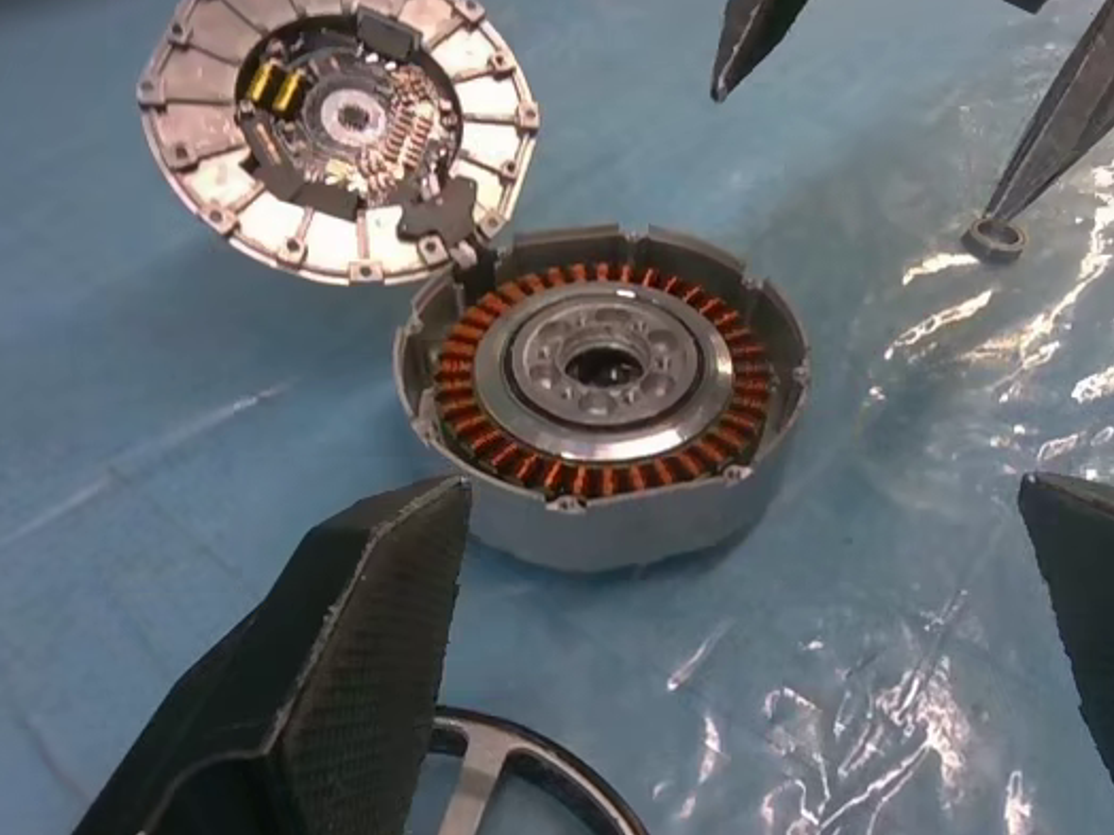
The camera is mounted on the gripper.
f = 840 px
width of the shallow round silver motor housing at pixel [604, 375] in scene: 8.9 centimeters
